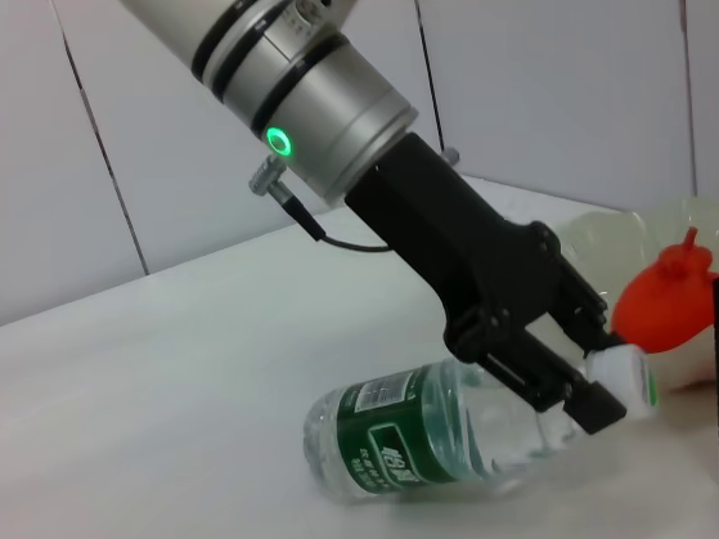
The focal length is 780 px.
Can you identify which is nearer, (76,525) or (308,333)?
(76,525)

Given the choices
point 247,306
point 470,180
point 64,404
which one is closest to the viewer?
point 64,404

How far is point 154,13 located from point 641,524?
1.034 ft

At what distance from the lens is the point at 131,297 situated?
833mm

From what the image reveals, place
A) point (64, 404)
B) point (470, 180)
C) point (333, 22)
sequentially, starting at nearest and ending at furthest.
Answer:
1. point (333, 22)
2. point (64, 404)
3. point (470, 180)

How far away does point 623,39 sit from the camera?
0.678 metres

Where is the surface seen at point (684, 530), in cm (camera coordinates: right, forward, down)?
(14.9, 36.0, 12.0)

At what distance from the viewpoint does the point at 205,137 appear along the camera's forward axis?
0.893m

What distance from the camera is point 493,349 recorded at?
318mm

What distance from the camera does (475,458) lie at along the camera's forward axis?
37.6 centimetres

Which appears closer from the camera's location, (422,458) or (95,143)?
(422,458)

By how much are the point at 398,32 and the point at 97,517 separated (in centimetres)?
68.0

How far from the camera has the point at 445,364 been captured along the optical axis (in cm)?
40.4

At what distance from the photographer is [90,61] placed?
823 mm

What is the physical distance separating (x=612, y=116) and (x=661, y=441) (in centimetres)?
38.3

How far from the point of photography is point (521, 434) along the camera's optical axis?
0.369 metres

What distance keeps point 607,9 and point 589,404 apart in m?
0.466

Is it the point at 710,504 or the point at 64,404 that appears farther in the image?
the point at 64,404

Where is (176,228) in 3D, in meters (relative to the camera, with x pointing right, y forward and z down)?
(-0.213, 0.908, -0.048)

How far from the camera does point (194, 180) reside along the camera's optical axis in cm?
90.2

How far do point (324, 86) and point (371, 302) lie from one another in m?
0.385

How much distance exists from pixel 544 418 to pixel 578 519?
5.8 centimetres

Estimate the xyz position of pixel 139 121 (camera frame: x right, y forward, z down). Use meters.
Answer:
(-0.242, 0.860, -0.162)
